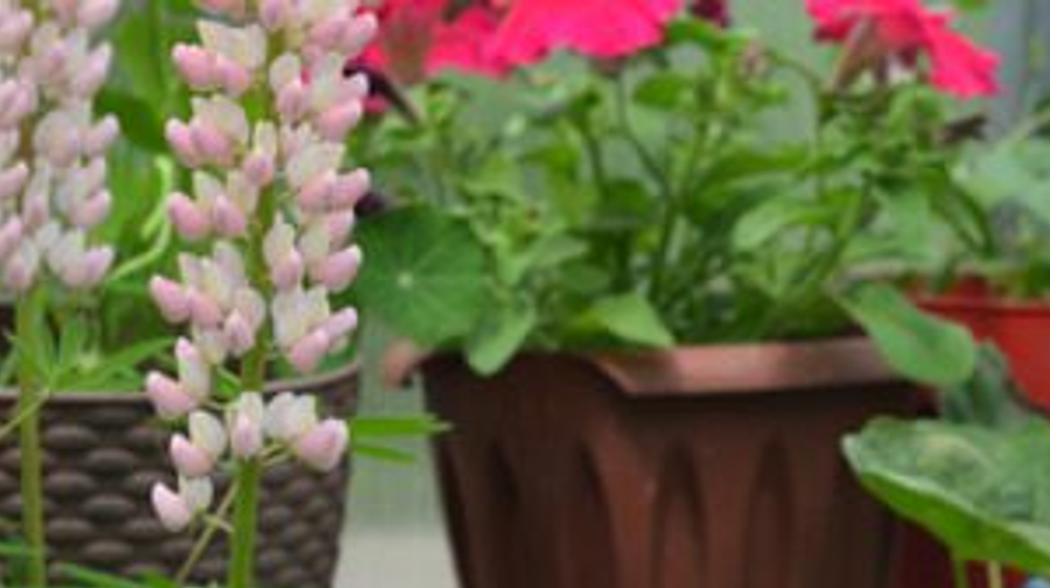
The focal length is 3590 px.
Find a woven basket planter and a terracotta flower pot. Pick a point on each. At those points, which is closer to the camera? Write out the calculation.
Woven basket planter: at (103, 498), depth ≈ 137.1 cm
Terracotta flower pot: at (673, 523), depth ≈ 157.1 cm
Depths: 137.1 < 157.1
Closer: woven basket planter
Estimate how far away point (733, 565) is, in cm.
159.4
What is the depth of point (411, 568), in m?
1.810
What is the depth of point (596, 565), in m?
1.579
